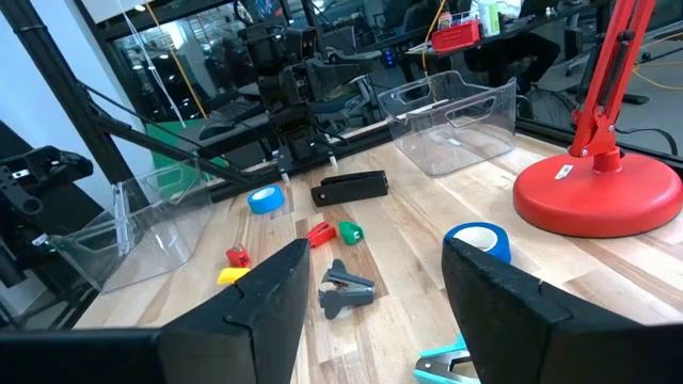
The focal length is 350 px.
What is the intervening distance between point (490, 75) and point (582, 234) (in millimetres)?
3032

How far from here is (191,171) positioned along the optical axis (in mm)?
696

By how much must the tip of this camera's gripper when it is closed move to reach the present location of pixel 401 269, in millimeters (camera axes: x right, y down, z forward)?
(47, 64, 257)

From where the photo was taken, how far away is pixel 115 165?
0.671 metres

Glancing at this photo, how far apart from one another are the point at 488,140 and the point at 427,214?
0.559 feet

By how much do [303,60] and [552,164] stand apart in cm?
41.0

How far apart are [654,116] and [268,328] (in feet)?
10.751

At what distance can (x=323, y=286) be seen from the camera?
0.376 metres

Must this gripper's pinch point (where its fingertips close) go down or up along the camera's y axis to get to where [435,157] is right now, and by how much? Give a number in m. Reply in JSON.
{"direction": "up", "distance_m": 0.071}

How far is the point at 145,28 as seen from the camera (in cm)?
320.1

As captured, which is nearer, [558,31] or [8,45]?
[8,45]

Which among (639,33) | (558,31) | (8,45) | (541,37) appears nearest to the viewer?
(639,33)

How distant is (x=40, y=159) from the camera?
0.499m

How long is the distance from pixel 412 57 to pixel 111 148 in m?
2.631

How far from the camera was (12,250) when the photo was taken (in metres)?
0.706

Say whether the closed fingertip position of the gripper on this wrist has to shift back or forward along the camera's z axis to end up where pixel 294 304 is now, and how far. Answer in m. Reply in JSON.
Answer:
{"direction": "back", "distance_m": 0.025}

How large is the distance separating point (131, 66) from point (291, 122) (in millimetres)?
3417

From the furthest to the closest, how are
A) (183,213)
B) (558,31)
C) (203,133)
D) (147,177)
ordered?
1. (558,31)
2. (203,133)
3. (147,177)
4. (183,213)

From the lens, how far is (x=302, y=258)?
0.091m

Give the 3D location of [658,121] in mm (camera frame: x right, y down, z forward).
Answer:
(2160, -490, 2365)

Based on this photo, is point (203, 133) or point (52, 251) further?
point (203, 133)

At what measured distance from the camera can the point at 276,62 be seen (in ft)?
1.958

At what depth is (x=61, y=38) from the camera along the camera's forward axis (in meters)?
2.634

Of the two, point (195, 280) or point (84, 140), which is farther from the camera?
point (84, 140)

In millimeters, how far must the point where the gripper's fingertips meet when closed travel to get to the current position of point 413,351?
201

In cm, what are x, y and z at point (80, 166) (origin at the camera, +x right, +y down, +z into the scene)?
(-40.3, -3.8, 51.5)

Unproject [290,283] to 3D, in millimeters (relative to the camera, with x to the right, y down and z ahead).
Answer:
(-13, 22, 81)
